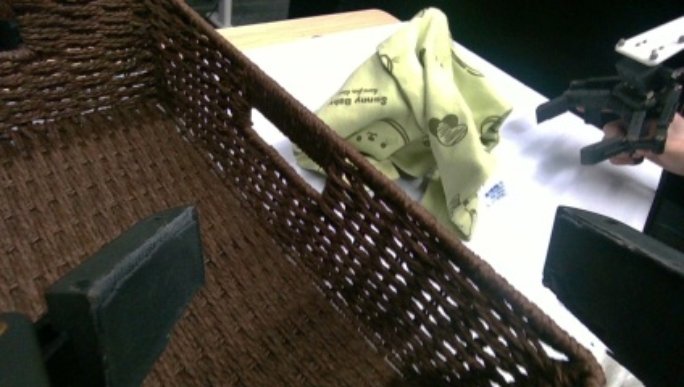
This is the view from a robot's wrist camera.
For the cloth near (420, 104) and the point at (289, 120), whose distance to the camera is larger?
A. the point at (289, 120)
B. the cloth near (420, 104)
B
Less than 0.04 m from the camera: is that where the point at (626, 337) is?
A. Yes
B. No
B
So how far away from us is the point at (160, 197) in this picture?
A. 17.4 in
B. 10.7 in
B
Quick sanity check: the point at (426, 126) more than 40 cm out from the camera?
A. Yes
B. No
B
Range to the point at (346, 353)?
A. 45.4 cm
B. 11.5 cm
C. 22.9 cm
C
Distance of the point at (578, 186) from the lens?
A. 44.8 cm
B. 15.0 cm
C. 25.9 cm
A
